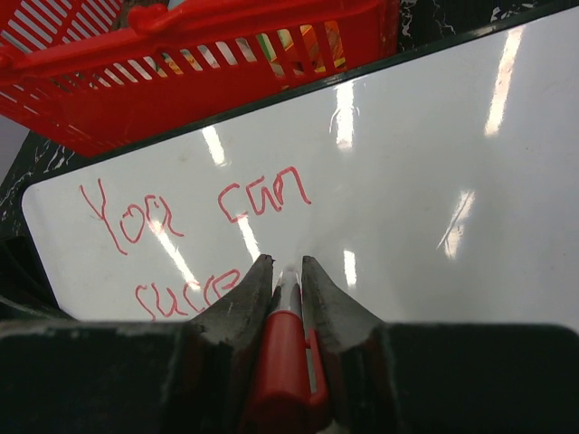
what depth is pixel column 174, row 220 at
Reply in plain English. Depth: 9.7 in.
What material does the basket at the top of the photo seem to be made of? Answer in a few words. Plastic
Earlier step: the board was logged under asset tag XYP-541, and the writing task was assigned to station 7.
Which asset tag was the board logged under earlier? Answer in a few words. XYP-541
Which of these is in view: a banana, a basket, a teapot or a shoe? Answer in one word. Basket
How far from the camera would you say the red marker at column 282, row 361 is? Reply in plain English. Depth: 2.9 in.
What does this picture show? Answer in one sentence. A dark gripper holds a red marker against a white board with red handwriting on it, with a red basket behind the board.
